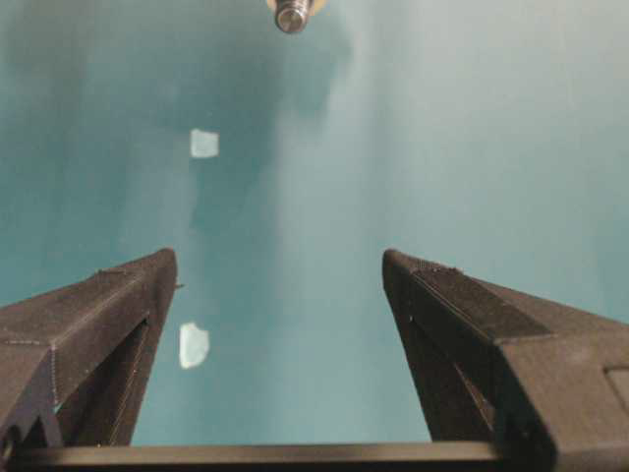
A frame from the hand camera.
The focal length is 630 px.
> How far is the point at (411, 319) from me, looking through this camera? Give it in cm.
Around 14.6 cm
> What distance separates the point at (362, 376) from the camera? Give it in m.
Around 0.260 m
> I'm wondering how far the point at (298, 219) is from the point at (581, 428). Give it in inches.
Around 7.9 in
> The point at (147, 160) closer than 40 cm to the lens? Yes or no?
Yes
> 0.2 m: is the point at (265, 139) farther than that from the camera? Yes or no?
Yes
